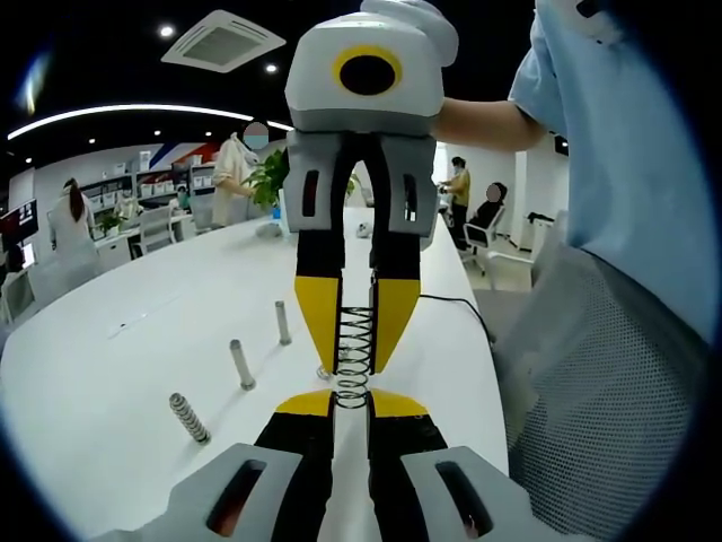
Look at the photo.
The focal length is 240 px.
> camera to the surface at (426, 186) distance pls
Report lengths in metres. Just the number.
0.11
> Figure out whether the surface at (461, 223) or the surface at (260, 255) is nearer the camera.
surface at (260, 255)
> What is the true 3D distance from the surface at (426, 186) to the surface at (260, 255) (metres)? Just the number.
0.63
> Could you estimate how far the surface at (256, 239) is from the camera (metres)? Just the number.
0.86
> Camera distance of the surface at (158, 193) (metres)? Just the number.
3.51
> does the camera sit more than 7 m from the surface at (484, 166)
no
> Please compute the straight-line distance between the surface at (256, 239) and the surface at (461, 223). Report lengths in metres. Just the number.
3.03
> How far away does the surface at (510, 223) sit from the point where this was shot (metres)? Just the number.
4.04
